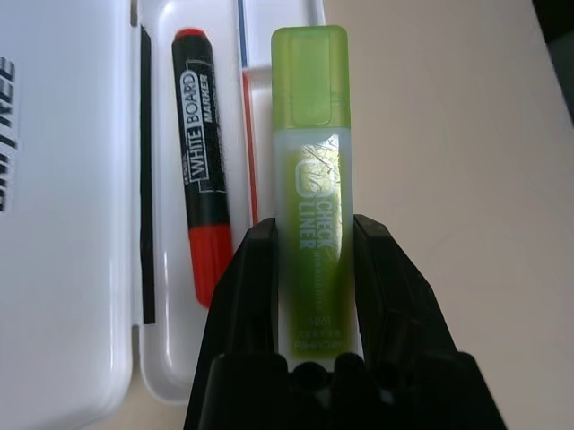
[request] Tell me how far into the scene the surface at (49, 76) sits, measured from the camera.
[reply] about 5.2 in
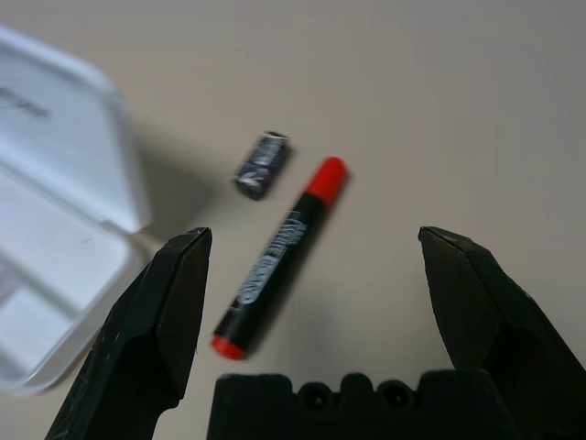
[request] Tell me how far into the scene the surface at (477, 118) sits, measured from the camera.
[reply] about 9.4 in
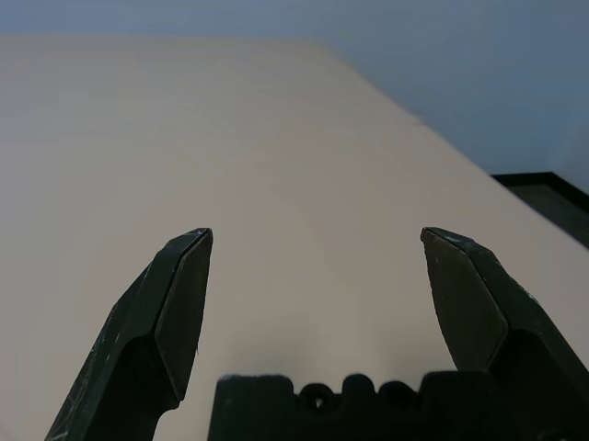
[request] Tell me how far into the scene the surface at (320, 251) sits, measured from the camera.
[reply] about 10.0 in
